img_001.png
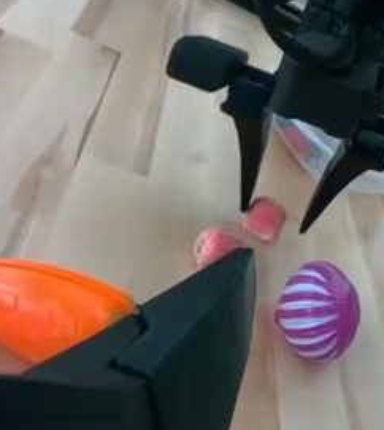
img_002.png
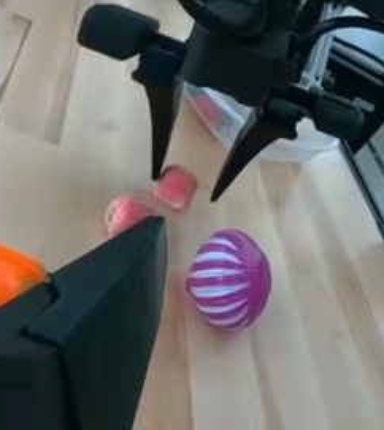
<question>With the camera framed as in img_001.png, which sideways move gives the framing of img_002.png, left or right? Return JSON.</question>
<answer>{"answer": "right"}</answer>
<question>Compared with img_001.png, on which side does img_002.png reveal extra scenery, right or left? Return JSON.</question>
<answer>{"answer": "right"}</answer>
